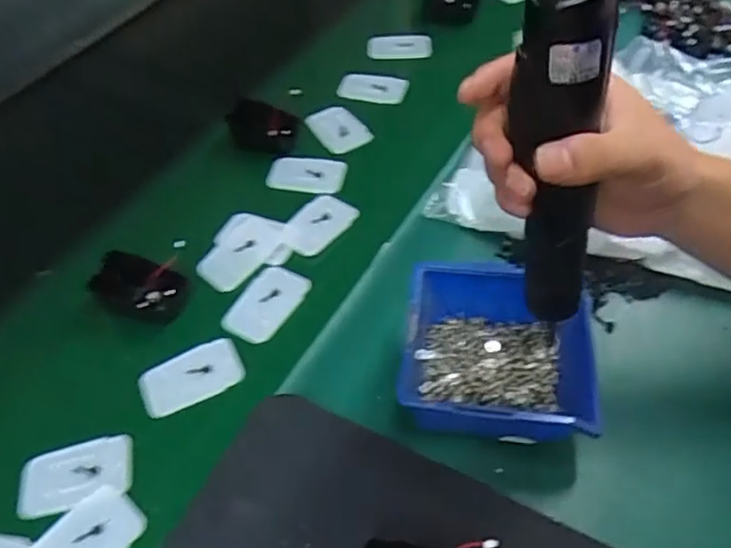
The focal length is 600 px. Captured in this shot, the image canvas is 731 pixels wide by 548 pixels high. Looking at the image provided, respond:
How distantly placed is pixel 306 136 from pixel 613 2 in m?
0.398

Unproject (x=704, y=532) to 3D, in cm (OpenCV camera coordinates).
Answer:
(20.7, 15.8, 36.8)

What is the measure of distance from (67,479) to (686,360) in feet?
1.471

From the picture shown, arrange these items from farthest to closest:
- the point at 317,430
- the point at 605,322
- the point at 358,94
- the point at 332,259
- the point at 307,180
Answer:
1. the point at 358,94
2. the point at 307,180
3. the point at 332,259
4. the point at 605,322
5. the point at 317,430

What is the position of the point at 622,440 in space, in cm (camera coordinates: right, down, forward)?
(18.3, 11.9, 42.9)

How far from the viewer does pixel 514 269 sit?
1.364 feet

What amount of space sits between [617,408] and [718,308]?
0.114 metres

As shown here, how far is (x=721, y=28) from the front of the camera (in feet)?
2.144

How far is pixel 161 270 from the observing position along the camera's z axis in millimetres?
482

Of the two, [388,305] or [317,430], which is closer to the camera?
[317,430]

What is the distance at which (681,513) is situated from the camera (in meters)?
0.381

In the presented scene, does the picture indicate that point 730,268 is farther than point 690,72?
No

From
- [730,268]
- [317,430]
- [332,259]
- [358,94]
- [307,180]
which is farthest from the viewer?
[358,94]

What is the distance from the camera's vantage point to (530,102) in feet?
0.925

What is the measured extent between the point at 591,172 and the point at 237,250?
1.080ft

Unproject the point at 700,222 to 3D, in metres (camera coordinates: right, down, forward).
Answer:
(0.178, -0.027, 0.320)

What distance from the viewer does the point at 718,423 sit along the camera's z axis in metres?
0.427

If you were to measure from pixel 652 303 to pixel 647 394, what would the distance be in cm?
7.2

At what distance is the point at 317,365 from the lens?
443 millimetres

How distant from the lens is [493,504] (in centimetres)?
37.2

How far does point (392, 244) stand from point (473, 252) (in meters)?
0.069

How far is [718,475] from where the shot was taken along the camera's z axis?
39.7 cm

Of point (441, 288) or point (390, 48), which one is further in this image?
point (390, 48)
